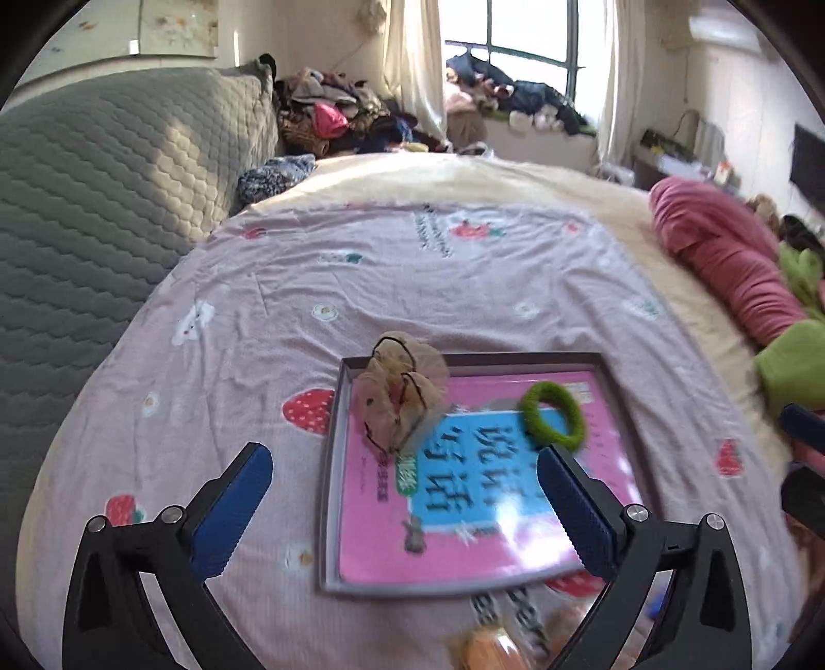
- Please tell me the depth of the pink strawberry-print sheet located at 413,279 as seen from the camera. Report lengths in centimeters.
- It's roughly 46.0 centimeters from the lens.
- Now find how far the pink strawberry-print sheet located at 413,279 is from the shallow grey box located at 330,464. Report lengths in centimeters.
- 29.9 centimeters or so.
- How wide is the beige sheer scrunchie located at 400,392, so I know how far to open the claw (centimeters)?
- Something like 8.5 centimeters.
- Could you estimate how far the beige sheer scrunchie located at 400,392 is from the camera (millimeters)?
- It's roughly 279 millimeters from the lens.
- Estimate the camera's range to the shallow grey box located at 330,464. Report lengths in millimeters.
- About 254 millimeters.
